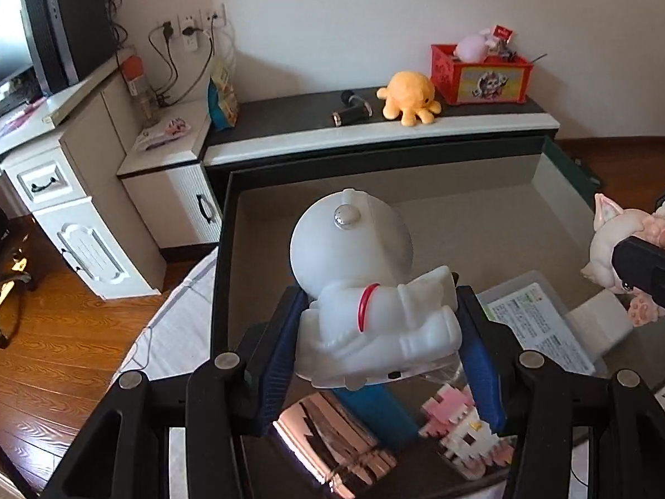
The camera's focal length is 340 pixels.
Is the orange plush octopus too wide to fit between the fingers when they open to 3 in?

Yes.

Say right or left: which way should the label move to be centred horizontally in this photo?

Left.

The open dark-rimmed box at (384, 185): which way does the label have to move to get there, right or left?

Left.

does moving the orange plush octopus to the open dark-rimmed box at (384, 185) mean bringing it closer to the camera or farther from the camera?

Closer.

In the wrist camera image, does the low dark-topped cabinet at (384, 118) need to be moved right or left to be at the label?

Right.

